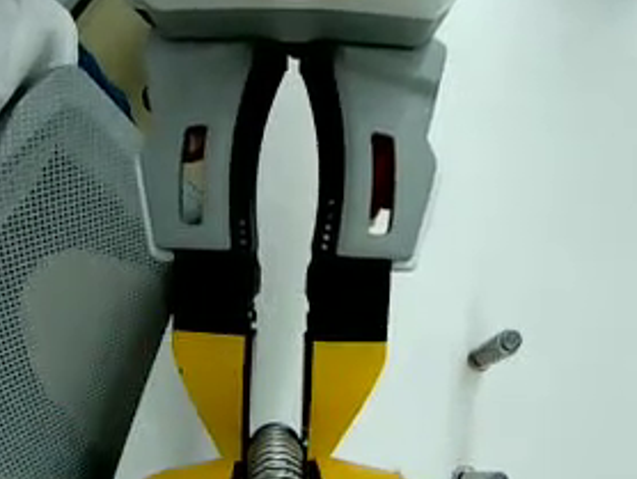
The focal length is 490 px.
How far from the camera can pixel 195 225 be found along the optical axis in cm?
12.5

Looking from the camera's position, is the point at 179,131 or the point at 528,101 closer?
the point at 179,131

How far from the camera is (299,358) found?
30.5cm

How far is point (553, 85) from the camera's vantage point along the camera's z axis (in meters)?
0.419

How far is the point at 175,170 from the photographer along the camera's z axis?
125 millimetres

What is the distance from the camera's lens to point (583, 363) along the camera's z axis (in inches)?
12.08

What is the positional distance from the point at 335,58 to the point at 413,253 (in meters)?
0.057

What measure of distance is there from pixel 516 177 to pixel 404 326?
0.525 feet

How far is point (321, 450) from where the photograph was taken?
13.1cm

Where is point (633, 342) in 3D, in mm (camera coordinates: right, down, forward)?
(246, 79, 313)

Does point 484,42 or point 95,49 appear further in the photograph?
point 95,49

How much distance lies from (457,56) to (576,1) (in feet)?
0.776

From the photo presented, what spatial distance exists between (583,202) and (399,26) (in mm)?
327

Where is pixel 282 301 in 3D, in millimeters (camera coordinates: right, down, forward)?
(-24, 41, 321)

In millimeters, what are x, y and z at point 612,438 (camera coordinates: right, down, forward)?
(216, 143, 282)

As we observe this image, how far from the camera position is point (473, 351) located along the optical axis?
304mm

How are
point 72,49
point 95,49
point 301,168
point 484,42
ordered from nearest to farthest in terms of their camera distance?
point 72,49
point 301,168
point 484,42
point 95,49

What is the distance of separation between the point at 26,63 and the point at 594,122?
46.5cm

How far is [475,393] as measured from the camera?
298mm

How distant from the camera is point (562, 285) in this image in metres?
0.332

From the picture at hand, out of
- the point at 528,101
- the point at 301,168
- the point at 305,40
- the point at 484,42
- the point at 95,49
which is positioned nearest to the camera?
the point at 305,40

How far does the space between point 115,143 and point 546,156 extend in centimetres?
34.0

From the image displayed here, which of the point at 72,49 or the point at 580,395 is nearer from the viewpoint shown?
the point at 72,49
